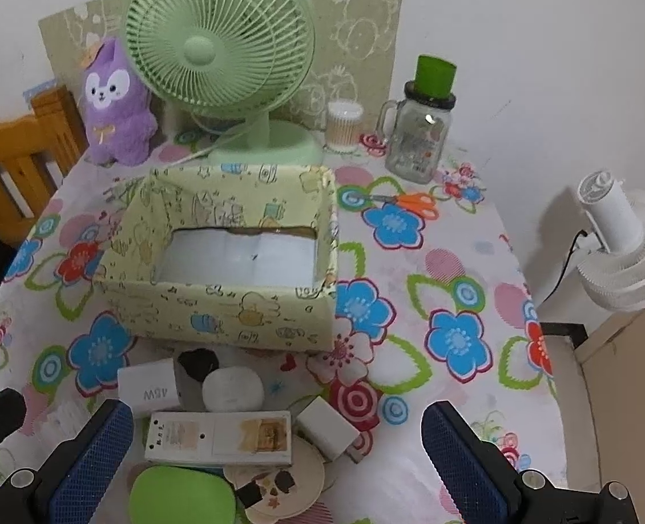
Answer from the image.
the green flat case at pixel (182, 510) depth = 21.0 cm
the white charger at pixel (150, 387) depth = 25.9 cm
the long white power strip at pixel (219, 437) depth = 23.9 cm
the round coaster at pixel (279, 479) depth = 23.7 cm
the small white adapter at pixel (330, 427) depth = 24.4 cm
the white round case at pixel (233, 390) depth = 27.4 cm
